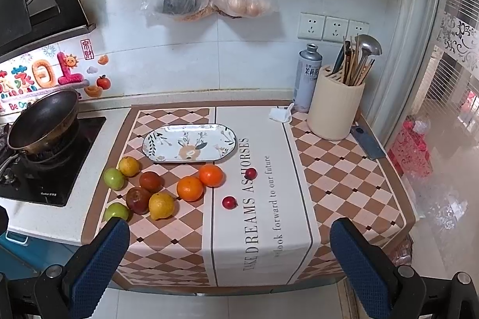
In real life, the one that is shorter in length out of the yellow lemon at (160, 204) and the plate at (179, 142) is the yellow lemon.
As the camera sees it, getting the yellow lemon at (160, 204) to the spray can at (310, 61) takes a move of 40.8 cm to the right, 40.0 cm up and 18.3 cm forward.
The checkered cloth at (347, 183) is placed, relative to the plate at (179, 142), to the right in this shot.
